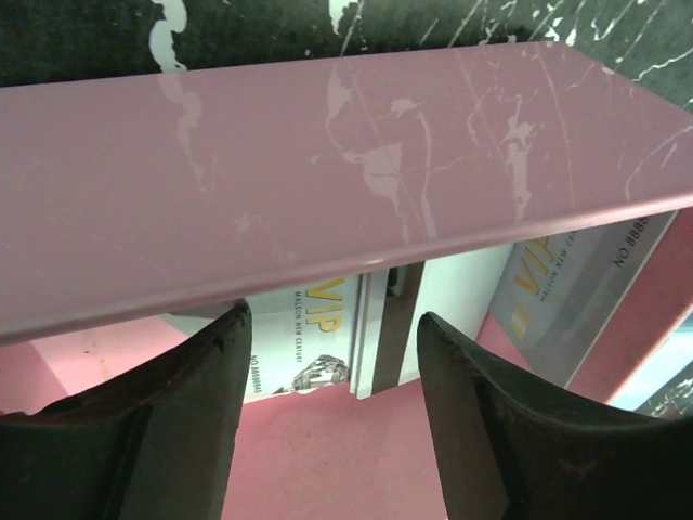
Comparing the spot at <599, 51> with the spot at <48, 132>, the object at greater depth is the spot at <599, 51>.
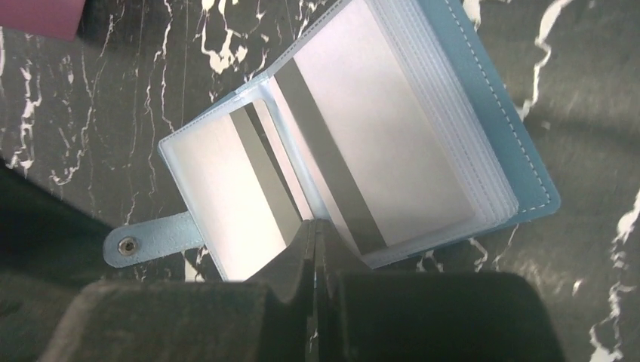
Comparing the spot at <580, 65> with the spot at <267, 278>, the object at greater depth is the spot at <580, 65>.
